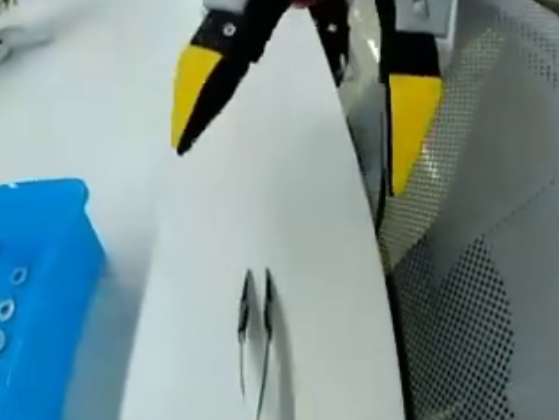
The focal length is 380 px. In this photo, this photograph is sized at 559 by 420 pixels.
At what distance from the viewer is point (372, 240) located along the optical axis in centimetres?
21.5

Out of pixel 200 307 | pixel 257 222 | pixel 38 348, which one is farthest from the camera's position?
pixel 257 222

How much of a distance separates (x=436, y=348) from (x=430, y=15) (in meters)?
0.171

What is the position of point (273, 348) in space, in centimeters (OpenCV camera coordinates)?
(-0.3, 6.5, 16.8)

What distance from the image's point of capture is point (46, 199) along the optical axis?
17.4 centimetres

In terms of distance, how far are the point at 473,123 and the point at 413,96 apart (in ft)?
0.378

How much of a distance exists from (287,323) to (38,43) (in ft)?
2.048

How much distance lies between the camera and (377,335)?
17.4cm

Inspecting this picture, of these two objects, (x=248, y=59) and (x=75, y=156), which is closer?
(x=248, y=59)

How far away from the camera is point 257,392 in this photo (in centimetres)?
15.3

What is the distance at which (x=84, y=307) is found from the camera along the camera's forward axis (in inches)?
6.71

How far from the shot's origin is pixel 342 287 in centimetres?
19.2

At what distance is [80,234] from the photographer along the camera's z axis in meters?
0.167

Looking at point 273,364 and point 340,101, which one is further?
point 340,101

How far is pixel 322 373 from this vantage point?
0.524 ft

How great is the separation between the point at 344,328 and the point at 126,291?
117mm

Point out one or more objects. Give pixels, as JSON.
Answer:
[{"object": "mesh chair", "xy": [551, 415]}]

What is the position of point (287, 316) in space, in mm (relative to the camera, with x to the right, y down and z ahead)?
(4, 52, 180)
